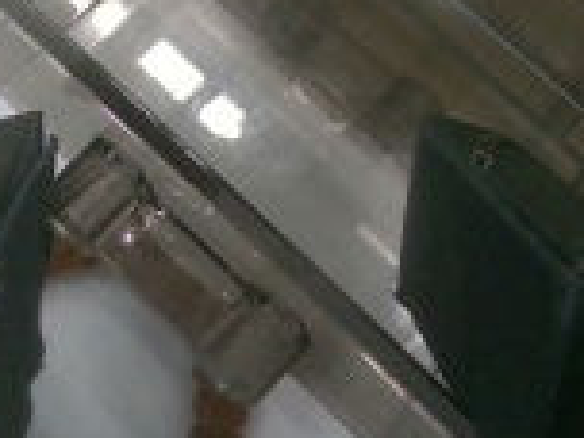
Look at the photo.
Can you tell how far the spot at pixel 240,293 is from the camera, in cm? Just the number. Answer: 8.6
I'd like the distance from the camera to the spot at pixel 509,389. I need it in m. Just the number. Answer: 0.083
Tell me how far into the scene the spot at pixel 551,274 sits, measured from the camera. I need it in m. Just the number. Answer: 0.077
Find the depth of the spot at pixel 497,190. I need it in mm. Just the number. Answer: 86
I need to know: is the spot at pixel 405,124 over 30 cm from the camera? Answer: no
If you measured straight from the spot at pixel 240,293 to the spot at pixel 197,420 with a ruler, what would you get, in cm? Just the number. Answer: 6.0
